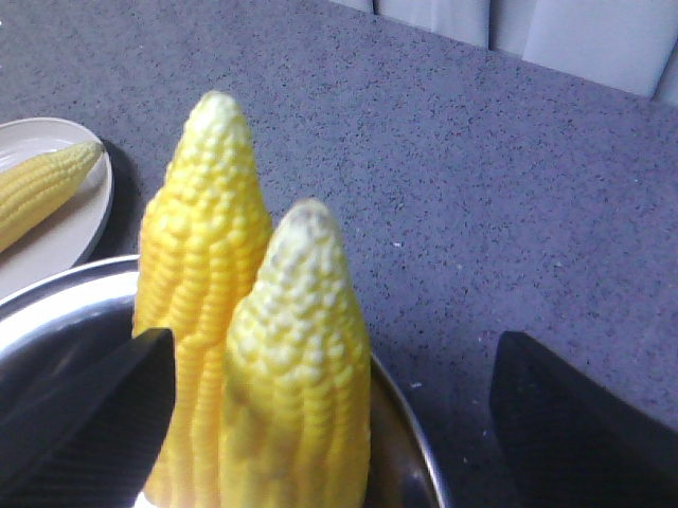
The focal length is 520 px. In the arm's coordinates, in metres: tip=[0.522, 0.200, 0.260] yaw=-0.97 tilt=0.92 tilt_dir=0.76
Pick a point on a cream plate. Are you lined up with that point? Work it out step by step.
Cream plate: pixel (65, 238)
Where the gripper would land, going straight down: (349, 385)
Gap right in the image ~ -0.251 m
Gap up in the image ~ 0.172 m
Image right, in the arm's axes = (cos(yaw), sin(yaw)) = (cos(-0.97), sin(-0.97)) = (0.565, -0.825)
Image up, in the arm's axes = (-sin(yaw), cos(yaw)) = (0.825, 0.565)
Move = gap right * image right + gap up * image up = -0.251 * (0.565, -0.825) + 0.172 * (0.825, 0.565) = (0.000, 0.304) m
New position = tip + move = (0.522, 0.200) + (0.000, 0.304) = (0.522, 0.504) m
Length of the move = sqrt(0.000**2 + 0.304**2) = 0.304 m
Lined up (within 0.02 m)? 0.304 >= 0.02, so no
